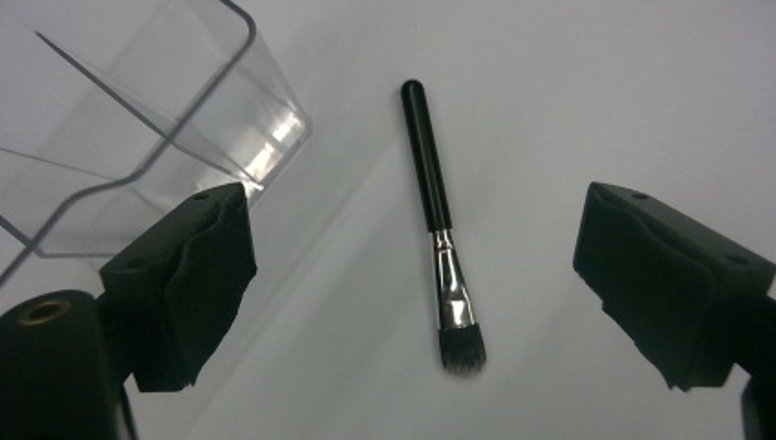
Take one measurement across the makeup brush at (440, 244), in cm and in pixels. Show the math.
Actual size ≈ 14.3 cm
Opposite edges: (408, 82), (467, 375)
Size in pixels = √((467 - 408)² + (375 - 82)²) = 299 px
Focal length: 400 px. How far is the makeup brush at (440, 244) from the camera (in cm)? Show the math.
Distance = focal length · actual size / size in pixels = 400 · 14.3 / 299 = 19.1 cm
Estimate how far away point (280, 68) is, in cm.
20.6
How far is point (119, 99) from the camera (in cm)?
20.6
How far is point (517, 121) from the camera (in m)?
0.201
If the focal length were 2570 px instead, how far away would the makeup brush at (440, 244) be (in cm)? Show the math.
Distance = focal length · actual size / size in pixels = 2570 · 14.3 / 299 = 122.9 cm
